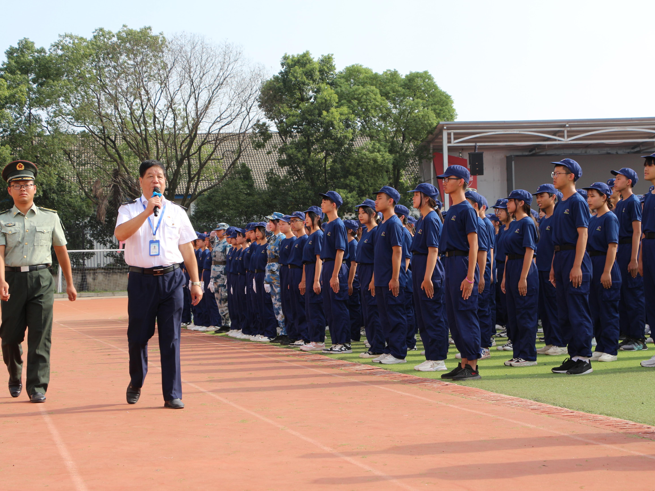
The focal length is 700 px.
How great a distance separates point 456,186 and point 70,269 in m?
3.99

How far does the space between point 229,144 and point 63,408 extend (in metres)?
31.5

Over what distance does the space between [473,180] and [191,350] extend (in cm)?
1948

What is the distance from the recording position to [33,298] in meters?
6.40

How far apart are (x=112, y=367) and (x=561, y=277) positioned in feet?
18.1

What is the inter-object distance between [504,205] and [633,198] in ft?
8.28

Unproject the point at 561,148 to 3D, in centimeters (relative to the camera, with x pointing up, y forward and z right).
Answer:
(424, 3043, 1021)

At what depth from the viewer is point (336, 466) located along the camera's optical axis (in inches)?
158

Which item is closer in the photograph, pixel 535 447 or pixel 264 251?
pixel 535 447

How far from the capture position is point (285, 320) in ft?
38.6

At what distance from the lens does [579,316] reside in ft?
24.2

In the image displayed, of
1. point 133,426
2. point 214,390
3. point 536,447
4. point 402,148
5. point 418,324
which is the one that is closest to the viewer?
point 536,447

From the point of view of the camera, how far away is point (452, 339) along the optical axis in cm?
985

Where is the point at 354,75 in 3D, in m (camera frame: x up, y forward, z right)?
(8.32, 34.24, 1.33)

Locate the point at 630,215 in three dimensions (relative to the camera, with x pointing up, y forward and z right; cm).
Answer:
(37, 865, 376)

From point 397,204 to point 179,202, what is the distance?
25.0m

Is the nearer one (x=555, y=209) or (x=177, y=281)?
(x=177, y=281)

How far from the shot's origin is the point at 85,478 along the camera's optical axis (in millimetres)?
3846

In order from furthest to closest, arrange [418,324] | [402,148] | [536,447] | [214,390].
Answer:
[402,148], [418,324], [214,390], [536,447]

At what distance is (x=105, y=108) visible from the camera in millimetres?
31808

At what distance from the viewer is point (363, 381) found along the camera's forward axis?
731 cm

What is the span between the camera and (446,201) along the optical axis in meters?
25.8
